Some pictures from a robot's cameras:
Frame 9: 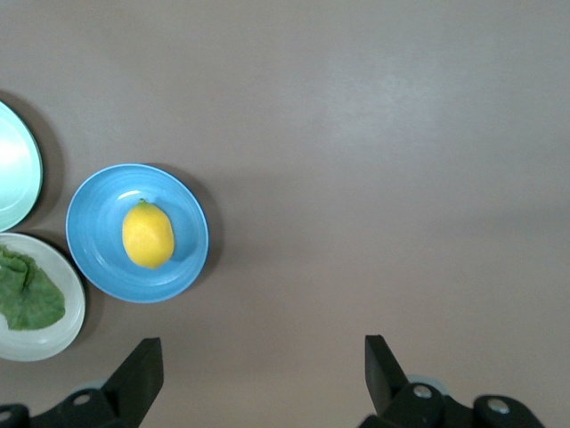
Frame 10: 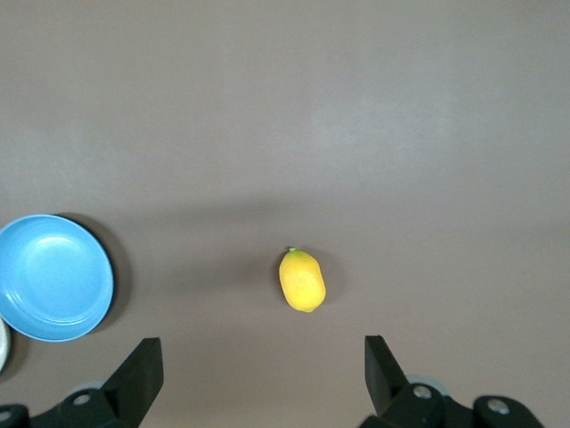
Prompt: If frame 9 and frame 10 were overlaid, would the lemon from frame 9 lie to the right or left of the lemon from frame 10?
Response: Left

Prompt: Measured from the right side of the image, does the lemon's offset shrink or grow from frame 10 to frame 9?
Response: Grow

